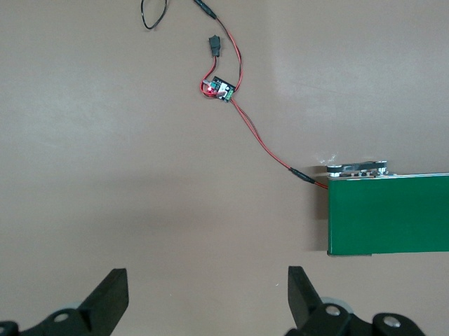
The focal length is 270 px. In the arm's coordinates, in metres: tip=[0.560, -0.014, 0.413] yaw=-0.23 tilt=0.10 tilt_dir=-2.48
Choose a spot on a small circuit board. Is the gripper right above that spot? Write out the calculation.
Small circuit board: pixel (220, 87)
Spot straight below the gripper: (234, 167)
Error right in the picture: about -0.024 m
Error up in the picture: about 0.166 m
Picture right, in the arm's axes = (cos(yaw), sin(yaw)) = (cos(-0.23), sin(-0.23)) = (0.974, -0.228)
Picture up, in the arm's axes = (-sin(yaw), cos(yaw)) = (0.228, 0.974)
Move = error right * picture right + error up * picture up = -0.024 * (0.974, -0.228) + 0.166 * (0.228, 0.974) = (0.014, 0.167) m
Target = tip + move = (0.560, -0.014) + (0.014, 0.167) = (0.574, 0.153) m
Length of the move = sqrt(0.014^2 + 0.167^2) = 0.168 m
Lined up (within 0.02 m)? 0.168 >= 0.02, so no
